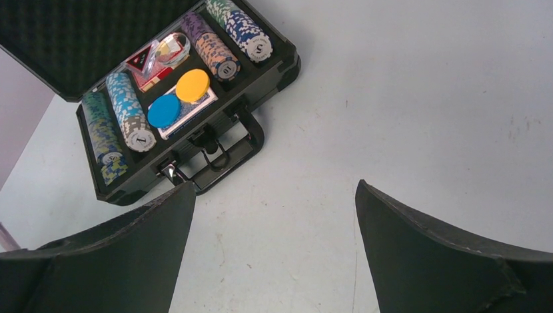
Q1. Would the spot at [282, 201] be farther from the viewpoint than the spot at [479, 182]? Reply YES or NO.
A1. YES

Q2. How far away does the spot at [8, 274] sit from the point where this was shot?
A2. 4.7 centimeters

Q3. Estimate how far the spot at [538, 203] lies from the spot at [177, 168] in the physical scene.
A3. 39.2 centimeters

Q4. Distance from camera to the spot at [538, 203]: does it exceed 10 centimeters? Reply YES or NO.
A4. YES

